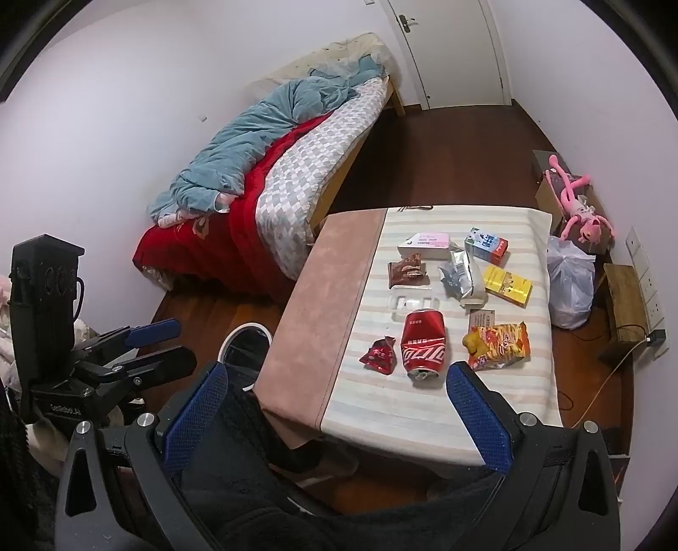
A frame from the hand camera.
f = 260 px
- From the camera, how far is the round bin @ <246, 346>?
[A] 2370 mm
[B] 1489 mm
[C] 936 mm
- [C]
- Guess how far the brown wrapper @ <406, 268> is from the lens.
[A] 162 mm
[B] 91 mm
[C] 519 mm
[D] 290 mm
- [C]
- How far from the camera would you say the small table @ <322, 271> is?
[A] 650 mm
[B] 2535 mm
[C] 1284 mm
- [A]
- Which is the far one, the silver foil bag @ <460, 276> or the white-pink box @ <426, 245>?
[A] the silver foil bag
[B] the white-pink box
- [B]
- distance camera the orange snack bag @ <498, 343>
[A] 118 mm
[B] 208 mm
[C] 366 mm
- [C]
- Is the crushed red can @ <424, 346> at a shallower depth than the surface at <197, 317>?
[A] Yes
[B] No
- [A]
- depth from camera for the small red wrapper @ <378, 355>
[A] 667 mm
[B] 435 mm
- [B]
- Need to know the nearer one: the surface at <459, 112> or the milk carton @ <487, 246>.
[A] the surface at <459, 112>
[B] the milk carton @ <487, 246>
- [B]
